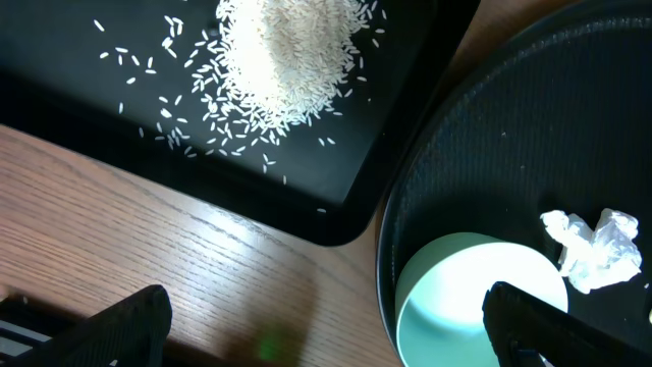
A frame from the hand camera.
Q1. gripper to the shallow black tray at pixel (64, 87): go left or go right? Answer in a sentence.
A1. In this image, the shallow black tray at pixel (64, 87) sits on the gripper's left.

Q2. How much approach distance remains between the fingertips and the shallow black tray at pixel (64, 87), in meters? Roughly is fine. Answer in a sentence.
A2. The gripper's remaining advance to be level with the shallow black tray at pixel (64, 87) is 0.14 m.

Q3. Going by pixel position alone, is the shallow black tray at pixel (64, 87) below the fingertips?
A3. No.

